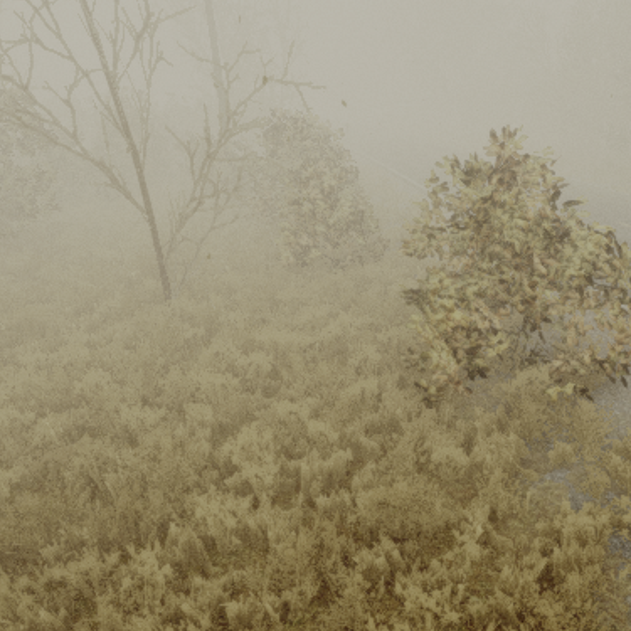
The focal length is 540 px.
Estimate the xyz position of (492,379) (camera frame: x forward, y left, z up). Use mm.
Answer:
(7583, -2613, -950)

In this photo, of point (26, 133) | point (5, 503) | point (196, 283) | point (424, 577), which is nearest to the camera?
point (424, 577)

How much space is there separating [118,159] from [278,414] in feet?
64.9

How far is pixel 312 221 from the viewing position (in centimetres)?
1214

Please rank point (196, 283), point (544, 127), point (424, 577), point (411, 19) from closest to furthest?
1. point (424, 577)
2. point (196, 283)
3. point (544, 127)
4. point (411, 19)

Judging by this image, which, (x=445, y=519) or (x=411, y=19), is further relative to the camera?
(x=411, y=19)

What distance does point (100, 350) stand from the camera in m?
8.66

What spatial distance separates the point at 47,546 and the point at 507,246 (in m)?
5.82

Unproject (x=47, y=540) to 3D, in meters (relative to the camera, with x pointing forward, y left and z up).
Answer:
(5.31, 2.44, -2.11)

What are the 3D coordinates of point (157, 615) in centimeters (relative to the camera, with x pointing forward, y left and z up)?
(426, 119, -232)

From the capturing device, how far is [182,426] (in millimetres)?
6756

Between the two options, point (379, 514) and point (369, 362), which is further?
point (369, 362)

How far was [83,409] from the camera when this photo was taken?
23.3 feet

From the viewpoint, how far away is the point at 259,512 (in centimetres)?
536

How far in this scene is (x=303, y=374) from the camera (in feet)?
24.6

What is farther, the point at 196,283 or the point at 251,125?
the point at 196,283

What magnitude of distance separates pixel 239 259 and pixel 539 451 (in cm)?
860

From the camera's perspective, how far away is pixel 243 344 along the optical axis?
8755mm

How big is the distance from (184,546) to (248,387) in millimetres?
3333

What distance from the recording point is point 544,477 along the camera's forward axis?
5.57 meters

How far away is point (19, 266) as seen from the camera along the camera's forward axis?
13505mm

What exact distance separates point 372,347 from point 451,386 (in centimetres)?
134
